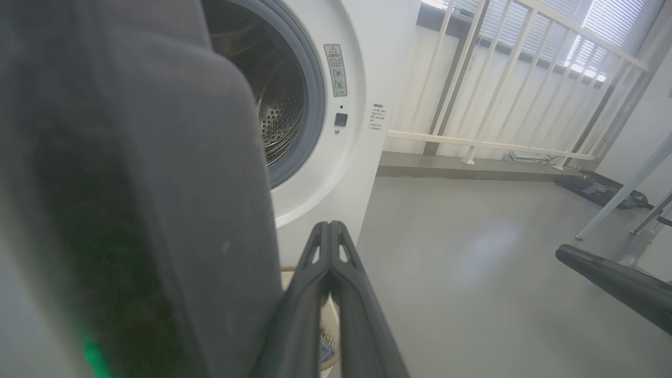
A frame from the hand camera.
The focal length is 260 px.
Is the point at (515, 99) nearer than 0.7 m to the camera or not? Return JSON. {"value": false}
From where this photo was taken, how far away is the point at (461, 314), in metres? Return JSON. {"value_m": 0.69}
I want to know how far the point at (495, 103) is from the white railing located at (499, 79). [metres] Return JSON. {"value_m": 0.13}
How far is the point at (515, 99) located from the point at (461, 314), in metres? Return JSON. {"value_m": 1.32}
